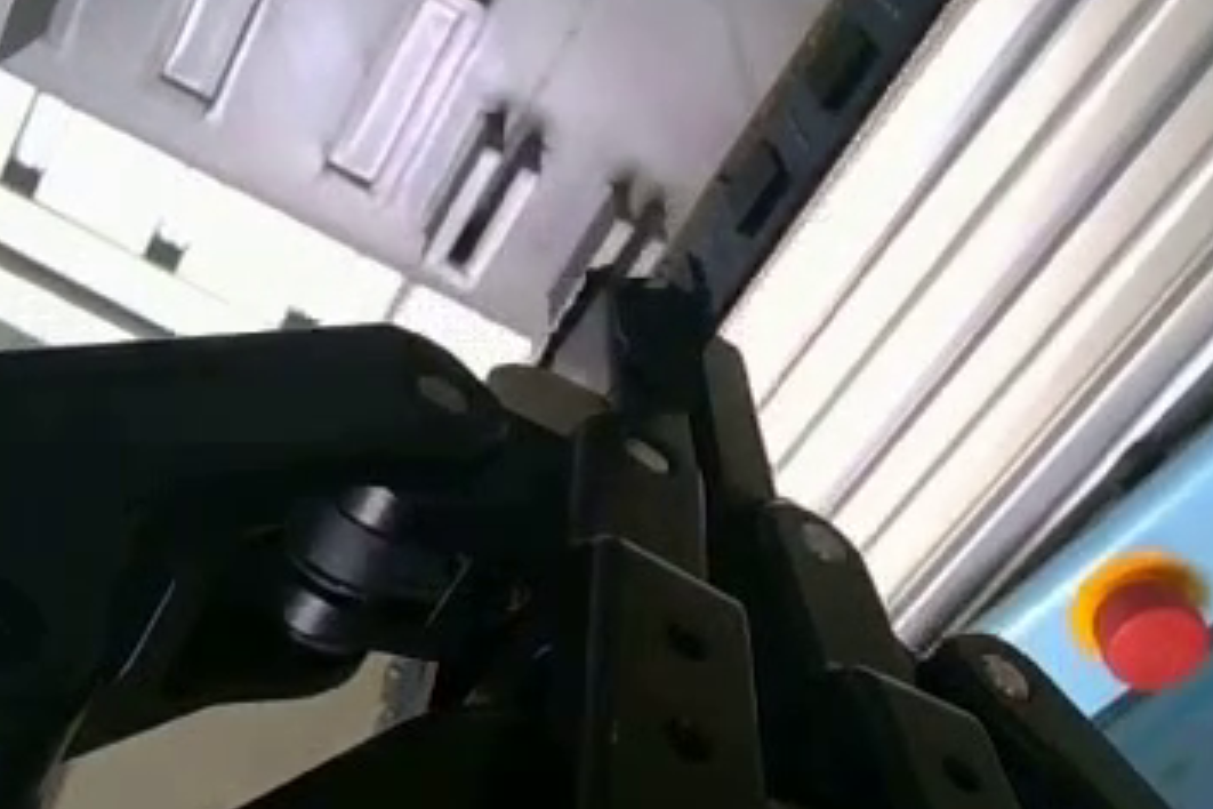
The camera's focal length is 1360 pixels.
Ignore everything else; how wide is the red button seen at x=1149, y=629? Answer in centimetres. The red button seen at x=1149, y=629 measures 2.9 cm across.
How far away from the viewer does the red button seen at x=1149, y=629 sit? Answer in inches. Relative to the camera, the red button seen at x=1149, y=629 sits at a depth of 14.3 in.
